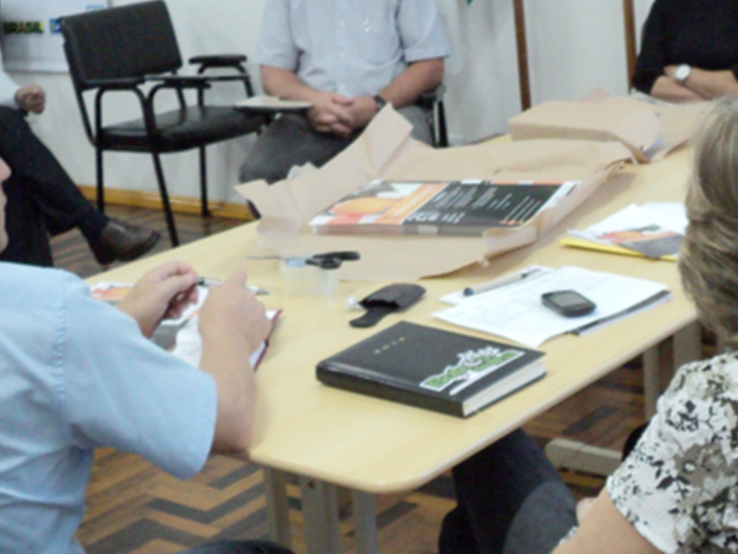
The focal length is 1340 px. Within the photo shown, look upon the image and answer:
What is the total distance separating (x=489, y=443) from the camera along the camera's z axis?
1667 mm

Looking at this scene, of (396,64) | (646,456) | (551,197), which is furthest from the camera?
(396,64)

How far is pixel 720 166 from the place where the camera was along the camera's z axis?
131 cm

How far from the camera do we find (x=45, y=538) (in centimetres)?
154

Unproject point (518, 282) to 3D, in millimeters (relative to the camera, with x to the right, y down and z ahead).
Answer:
(238, 9, 2129)

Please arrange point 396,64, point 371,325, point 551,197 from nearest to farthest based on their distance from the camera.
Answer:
1. point 371,325
2. point 551,197
3. point 396,64

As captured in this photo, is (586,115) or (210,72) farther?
(210,72)

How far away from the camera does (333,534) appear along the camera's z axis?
2096 millimetres

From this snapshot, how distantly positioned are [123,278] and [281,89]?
2.19 metres

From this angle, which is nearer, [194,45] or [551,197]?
[551,197]

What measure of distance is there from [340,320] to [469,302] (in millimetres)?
201

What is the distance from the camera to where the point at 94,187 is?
21.6 feet

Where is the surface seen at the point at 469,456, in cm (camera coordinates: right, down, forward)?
(13, 23, 169)

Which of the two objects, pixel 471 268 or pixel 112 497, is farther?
pixel 112 497

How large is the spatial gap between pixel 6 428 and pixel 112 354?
13cm

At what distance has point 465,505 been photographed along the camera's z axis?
1.82 metres

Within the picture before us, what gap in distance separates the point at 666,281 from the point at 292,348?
23.7 inches

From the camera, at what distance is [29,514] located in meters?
1.51

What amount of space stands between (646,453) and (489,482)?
0.51 metres

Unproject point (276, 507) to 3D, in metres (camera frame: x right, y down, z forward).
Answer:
(-0.15, 0.39, 2.33)

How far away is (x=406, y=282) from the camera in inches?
86.4

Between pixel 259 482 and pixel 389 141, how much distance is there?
0.94 meters

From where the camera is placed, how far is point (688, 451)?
1229 millimetres
